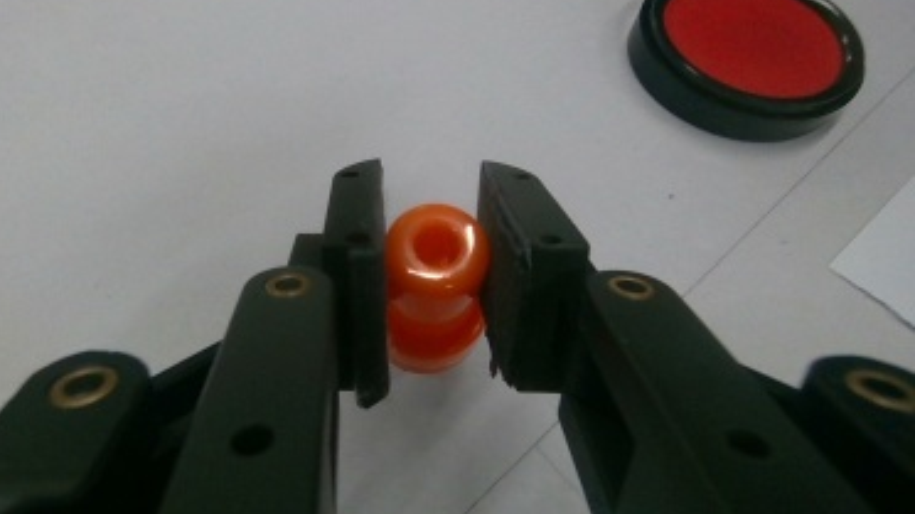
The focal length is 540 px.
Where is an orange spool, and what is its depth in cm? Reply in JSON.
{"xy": [439, 252], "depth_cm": 10.5}
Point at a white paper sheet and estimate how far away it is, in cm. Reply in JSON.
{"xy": [874, 264], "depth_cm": 14.4}
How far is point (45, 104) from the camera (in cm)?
16.0
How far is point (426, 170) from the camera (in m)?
0.154
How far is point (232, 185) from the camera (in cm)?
14.9
